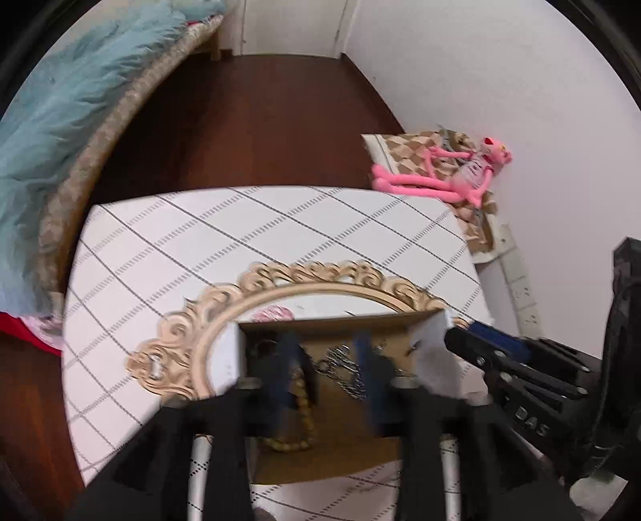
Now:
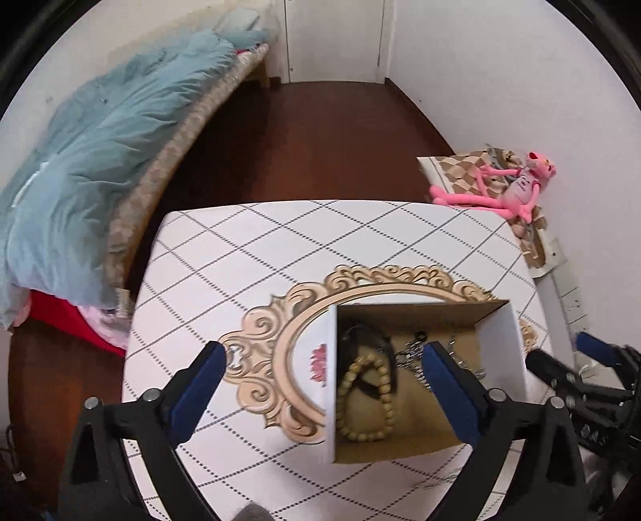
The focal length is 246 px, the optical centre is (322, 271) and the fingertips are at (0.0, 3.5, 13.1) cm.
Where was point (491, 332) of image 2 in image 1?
[423, 338]
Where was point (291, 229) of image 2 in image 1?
[208, 224]
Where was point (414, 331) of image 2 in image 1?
[337, 337]
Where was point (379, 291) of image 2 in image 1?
[300, 292]
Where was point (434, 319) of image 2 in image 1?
[358, 326]
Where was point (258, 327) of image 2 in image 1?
[174, 335]
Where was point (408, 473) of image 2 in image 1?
[339, 478]
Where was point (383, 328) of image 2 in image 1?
[300, 336]
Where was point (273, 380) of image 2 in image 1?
[192, 389]
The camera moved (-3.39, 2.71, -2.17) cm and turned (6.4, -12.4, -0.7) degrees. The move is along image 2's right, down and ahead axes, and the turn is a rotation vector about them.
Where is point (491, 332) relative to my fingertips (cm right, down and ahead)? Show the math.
Match in image 1: (423, 338)
Lens distortion: too large to triangulate
Depth by eye ≈ 21.0 cm
Right of the camera ≈ 17.9 cm
Down from the camera ≈ 6.4 cm
Offset = (right, down, depth) - fingertips = (17.9, 6.4, 21.0) - (0.0, 3.5, 13.1) = (17.9, 2.9, 7.9) cm
Between the fingers? no
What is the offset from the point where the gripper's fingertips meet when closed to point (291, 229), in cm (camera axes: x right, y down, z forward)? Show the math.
Match in image 1: (208, 224)
Lens distortion: too large to triangulate
Depth by eye ≈ 31.0 cm
Right of the camera = (x - centre x) * depth / focal length = (291 - 322) * 31.0 / 246 = -3.9 cm
Down from the camera = (y - centre y) * depth / focal length = (229 - 271) * 31.0 / 246 = -5.3 cm
Offset = (right, down, depth) - fingertips = (-3.9, -5.3, 31.0) - (0.0, 3.5, 13.1) = (-3.9, -8.8, 17.9) cm
Between the fingers? no
